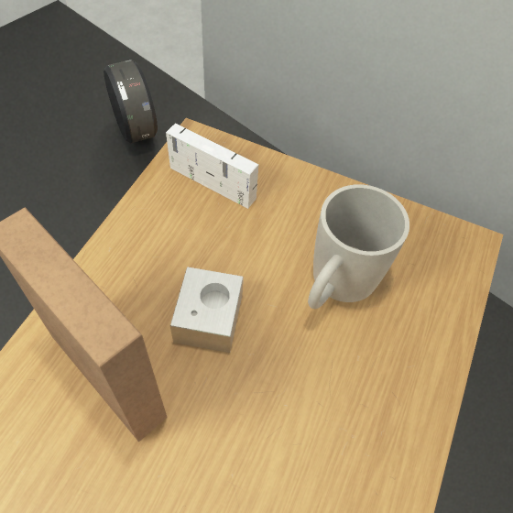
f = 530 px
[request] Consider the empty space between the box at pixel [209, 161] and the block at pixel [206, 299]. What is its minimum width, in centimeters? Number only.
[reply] 10
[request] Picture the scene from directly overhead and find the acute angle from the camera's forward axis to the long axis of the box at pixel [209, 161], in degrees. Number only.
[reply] 62
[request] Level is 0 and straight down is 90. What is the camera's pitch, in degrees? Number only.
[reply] 57
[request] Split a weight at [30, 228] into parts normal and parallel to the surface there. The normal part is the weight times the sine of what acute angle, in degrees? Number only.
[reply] 90
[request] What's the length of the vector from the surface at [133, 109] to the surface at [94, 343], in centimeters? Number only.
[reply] 32
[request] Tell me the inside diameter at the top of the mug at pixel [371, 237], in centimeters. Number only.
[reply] 7
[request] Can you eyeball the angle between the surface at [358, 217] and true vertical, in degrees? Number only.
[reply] 3
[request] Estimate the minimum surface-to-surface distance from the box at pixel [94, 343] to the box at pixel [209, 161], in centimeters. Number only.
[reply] 19
